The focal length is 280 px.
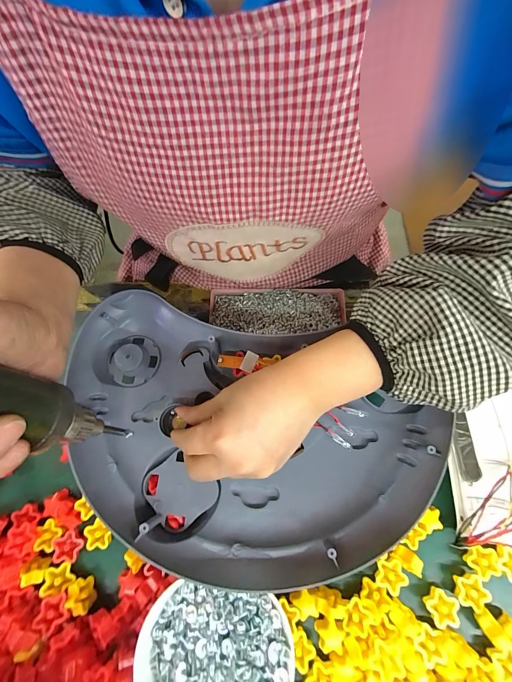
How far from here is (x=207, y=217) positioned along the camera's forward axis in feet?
0.628

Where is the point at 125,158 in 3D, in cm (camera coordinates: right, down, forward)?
(-7.7, -10.7, 16.6)

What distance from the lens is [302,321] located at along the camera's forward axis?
322mm

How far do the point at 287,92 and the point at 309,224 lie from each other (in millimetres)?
79

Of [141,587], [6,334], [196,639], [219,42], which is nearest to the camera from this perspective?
[219,42]

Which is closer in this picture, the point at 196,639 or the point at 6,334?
the point at 6,334

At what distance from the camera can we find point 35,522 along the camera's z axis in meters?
0.270

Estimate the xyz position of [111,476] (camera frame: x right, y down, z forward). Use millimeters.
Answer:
(-123, 116, 241)

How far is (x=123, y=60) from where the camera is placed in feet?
0.435

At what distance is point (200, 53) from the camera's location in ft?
0.415

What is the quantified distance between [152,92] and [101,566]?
15.23 inches

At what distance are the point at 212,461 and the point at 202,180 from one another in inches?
7.19

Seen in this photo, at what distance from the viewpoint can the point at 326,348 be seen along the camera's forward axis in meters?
0.206

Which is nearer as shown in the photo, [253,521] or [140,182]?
[140,182]

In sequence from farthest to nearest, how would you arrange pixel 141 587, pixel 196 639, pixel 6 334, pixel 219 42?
pixel 141 587 > pixel 196 639 > pixel 6 334 > pixel 219 42

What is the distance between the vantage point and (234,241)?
0.727 ft

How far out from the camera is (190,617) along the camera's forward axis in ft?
0.714

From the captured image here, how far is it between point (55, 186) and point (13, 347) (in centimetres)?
17.9

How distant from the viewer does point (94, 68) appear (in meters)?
0.137

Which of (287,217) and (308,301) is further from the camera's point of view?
(308,301)

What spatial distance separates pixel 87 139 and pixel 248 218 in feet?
0.342

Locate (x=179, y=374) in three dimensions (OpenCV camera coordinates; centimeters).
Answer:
(-7.7, 3.4, 28.3)

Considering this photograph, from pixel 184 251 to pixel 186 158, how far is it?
9.2 centimetres
